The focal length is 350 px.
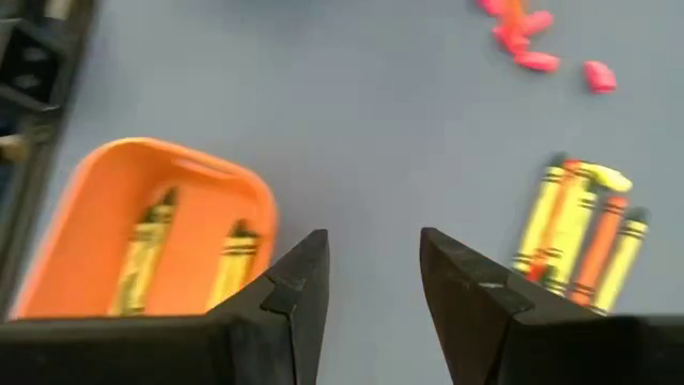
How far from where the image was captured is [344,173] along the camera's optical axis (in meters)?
0.24

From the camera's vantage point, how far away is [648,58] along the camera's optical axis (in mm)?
266

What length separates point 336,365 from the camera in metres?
0.22

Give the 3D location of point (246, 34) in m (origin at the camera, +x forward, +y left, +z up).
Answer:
(0.257, 0.070, 0.116)

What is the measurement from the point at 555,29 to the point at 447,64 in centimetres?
9.2

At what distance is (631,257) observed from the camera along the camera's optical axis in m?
0.24

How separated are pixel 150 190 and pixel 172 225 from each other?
0.03 meters

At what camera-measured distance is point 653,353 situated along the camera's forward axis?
35mm

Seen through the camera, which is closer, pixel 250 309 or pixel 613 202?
pixel 250 309

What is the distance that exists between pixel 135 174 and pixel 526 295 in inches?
8.36

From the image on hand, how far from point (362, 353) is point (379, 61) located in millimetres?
204

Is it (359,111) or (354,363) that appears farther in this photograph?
(359,111)

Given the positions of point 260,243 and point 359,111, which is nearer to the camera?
point 260,243

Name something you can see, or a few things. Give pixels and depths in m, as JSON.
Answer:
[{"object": "orange tray", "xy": [107, 214], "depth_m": 0.199}]

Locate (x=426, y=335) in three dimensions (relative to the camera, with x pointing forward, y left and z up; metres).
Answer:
(0.229, -0.056, -0.095)

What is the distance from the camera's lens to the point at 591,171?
0.802ft

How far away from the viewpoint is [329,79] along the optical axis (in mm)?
254

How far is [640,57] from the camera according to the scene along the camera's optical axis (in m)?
0.27
